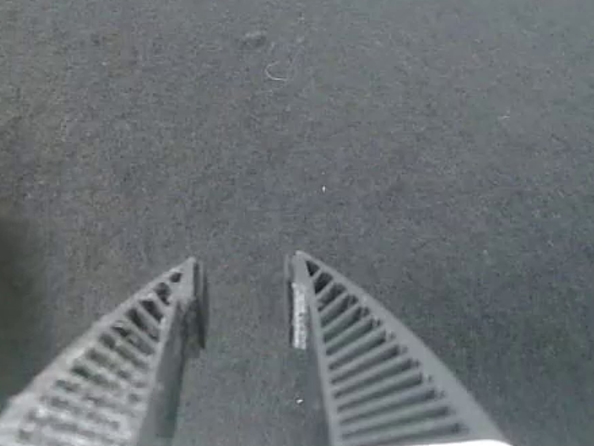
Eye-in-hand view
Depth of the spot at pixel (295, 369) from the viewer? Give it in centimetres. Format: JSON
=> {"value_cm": 19.7}
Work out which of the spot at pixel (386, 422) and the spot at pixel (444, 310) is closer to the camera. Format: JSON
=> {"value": "spot at pixel (386, 422)"}
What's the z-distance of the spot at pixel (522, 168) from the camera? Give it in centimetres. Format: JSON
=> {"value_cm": 24.3}
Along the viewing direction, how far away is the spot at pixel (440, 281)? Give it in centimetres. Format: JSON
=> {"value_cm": 21.5}
